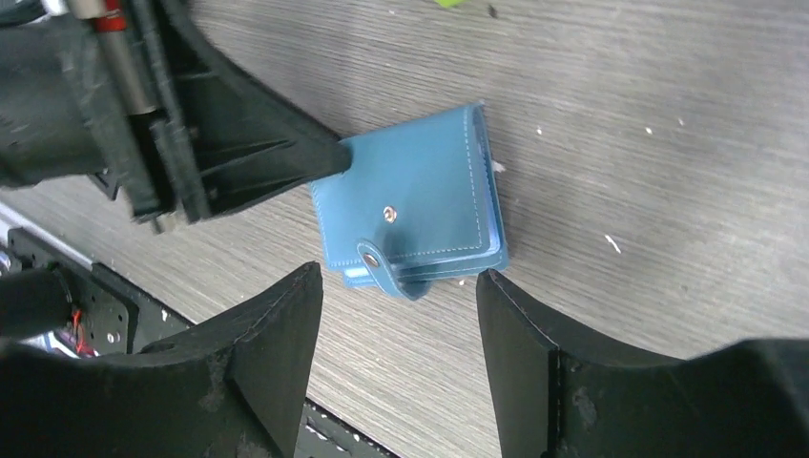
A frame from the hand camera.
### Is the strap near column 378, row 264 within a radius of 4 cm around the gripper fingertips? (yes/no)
No.

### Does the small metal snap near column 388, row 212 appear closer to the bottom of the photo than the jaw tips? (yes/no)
No.

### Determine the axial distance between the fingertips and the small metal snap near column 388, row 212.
0.060 m.

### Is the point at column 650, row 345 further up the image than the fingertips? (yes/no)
No.

